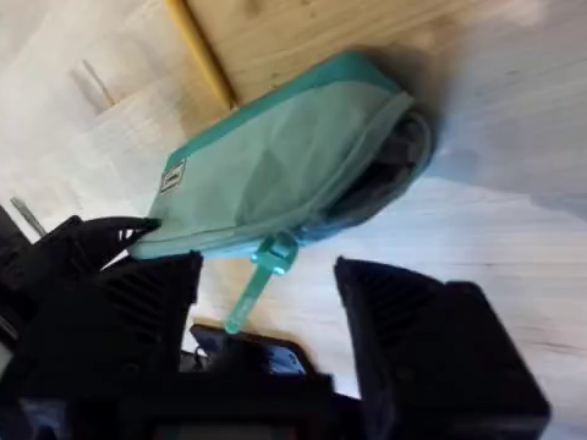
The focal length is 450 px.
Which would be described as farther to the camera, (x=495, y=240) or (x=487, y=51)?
(x=495, y=240)

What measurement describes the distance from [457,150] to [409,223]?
0.071 meters

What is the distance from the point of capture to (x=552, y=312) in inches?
11.39

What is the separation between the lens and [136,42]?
0.333 meters

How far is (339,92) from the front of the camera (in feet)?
0.706

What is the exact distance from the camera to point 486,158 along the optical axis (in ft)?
0.791

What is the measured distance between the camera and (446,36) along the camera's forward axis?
0.209 meters

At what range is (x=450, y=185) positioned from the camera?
265 millimetres

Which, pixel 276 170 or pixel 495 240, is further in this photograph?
pixel 495 240

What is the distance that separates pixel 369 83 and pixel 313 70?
0.039 m

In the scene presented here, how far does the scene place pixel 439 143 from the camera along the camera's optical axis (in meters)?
0.250

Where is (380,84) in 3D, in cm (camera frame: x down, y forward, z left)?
(-6.4, 21.4, -4.1)

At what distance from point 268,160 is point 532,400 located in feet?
0.528

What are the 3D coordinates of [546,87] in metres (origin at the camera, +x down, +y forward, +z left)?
(-0.058, 0.202, -0.110)

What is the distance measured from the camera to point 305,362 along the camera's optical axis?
54.0cm

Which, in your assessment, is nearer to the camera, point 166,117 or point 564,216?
point 564,216

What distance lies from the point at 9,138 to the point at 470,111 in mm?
653

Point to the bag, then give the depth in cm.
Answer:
[284, 159], 22.5 cm
